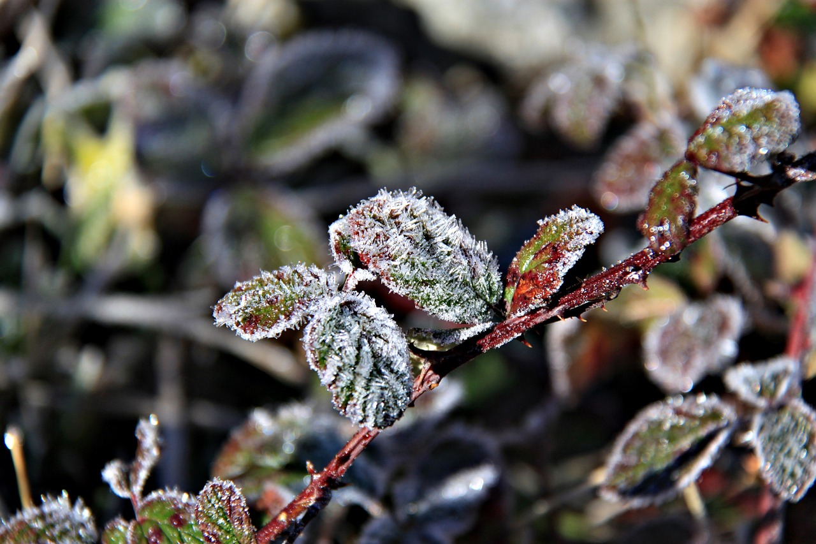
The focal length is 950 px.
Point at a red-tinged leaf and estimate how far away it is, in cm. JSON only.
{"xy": [667, 448], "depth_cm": 15.0}
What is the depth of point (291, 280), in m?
0.12
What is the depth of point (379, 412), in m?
0.11
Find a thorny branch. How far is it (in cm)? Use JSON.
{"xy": [558, 311], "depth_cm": 12.0}
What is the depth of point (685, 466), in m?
0.15
